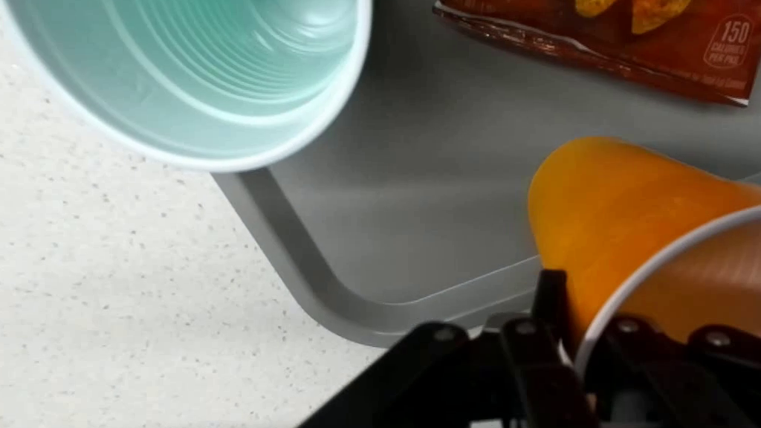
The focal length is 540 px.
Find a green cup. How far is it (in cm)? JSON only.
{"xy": [209, 69], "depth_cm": 18.8}
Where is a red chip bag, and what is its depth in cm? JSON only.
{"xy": [675, 36], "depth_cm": 20.7}
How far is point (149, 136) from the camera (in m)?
0.151
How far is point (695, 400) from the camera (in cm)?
9.1
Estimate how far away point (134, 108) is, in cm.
15.5
